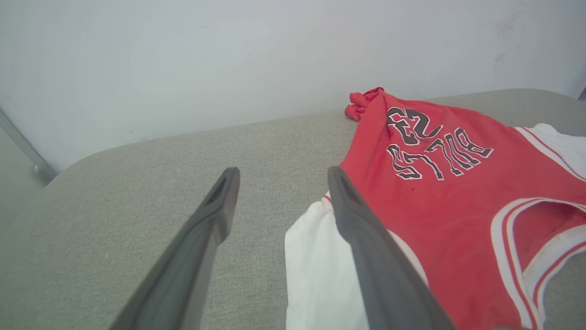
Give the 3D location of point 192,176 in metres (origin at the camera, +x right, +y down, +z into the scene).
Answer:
(-0.140, 0.026, 0.313)

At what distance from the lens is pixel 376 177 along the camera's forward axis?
10.85 inches

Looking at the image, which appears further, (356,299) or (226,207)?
(356,299)

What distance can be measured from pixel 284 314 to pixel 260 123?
13.36 inches

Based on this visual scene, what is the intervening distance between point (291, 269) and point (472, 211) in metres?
0.193

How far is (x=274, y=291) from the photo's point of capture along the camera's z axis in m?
0.187

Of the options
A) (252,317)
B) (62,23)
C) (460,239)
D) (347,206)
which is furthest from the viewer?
(62,23)

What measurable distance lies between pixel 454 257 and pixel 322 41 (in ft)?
1.728

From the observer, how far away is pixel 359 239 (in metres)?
0.072

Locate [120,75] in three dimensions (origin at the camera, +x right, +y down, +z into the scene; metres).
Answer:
(-0.406, -0.197, 0.516)

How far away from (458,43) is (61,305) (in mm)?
930

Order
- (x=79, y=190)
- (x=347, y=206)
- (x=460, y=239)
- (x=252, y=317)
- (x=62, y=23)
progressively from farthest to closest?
(x=62, y=23) → (x=79, y=190) → (x=460, y=239) → (x=252, y=317) → (x=347, y=206)

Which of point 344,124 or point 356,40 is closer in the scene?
point 344,124

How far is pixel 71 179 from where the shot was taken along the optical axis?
0.354 meters

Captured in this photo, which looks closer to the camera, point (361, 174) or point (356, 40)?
point (361, 174)

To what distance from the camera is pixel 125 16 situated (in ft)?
1.486

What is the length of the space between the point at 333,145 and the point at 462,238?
193 millimetres

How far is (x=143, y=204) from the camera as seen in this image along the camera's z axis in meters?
0.278

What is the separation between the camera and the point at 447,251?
196 millimetres

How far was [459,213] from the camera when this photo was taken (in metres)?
0.225

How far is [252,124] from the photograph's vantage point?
0.449 meters

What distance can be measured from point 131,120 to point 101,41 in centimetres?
19.2

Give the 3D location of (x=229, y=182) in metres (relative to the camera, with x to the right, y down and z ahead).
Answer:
(-0.025, 0.010, 0.092)
